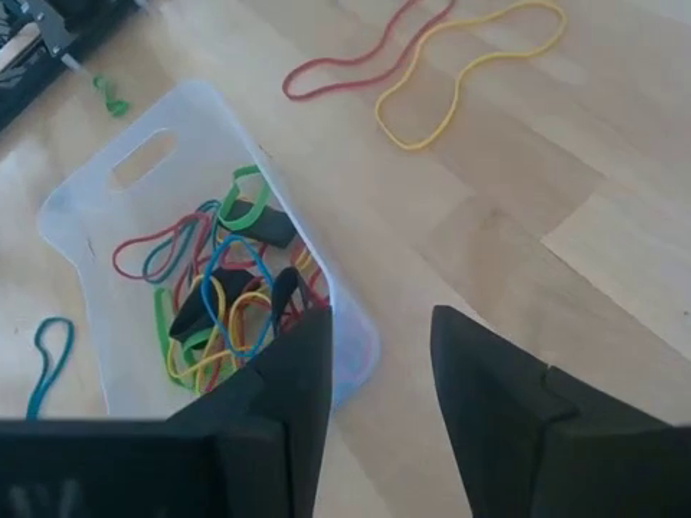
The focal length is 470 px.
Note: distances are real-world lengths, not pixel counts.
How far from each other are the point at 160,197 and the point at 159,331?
121 millimetres

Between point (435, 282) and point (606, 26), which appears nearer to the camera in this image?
point (435, 282)

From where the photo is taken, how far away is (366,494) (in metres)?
0.220

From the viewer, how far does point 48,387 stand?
334 mm

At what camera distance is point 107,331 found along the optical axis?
334mm

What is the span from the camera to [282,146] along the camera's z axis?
0.343 metres

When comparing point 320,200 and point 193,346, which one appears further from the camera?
point 320,200

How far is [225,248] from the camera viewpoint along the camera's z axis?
0.294 meters

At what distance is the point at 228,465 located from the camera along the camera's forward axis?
0.039m

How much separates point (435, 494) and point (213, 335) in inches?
5.71

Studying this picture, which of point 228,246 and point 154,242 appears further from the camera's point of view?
point 154,242

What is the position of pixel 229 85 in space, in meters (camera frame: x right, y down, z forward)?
(-0.100, -0.149, 0.399)

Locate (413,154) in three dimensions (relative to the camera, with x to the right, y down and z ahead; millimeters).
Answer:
(42, -65, 293)

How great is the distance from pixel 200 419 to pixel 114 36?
59.9 cm

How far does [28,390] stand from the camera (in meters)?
0.342

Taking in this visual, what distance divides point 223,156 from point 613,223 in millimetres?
271

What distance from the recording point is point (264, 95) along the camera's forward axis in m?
0.375

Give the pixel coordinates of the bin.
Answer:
(81, 216)
